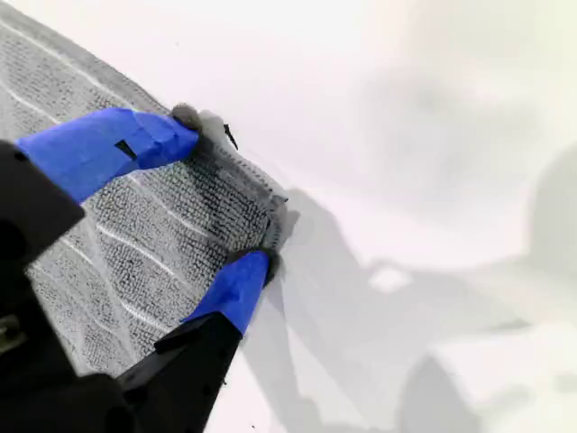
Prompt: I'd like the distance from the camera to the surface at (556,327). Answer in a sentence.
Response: The distance between the lens and the surface at (556,327) is 94 mm.

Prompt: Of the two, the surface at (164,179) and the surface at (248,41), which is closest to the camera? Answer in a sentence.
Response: Between the surface at (248,41) and the surface at (164,179), the nearer to the camera turns out to be the surface at (248,41).

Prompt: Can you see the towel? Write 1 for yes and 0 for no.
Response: 1

